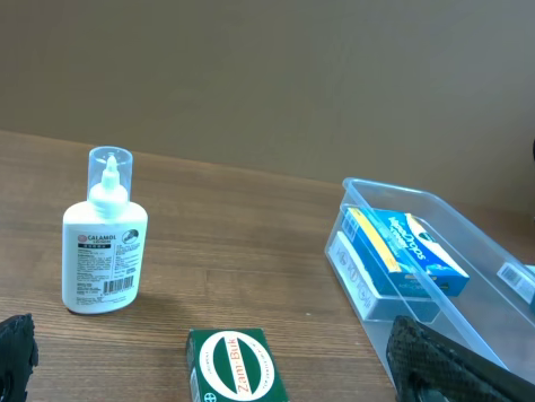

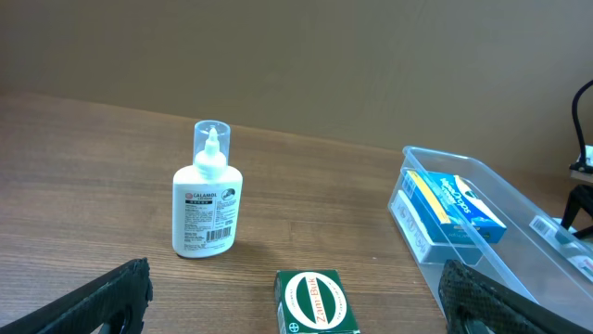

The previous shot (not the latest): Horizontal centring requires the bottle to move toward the right.
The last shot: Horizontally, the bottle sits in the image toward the left.
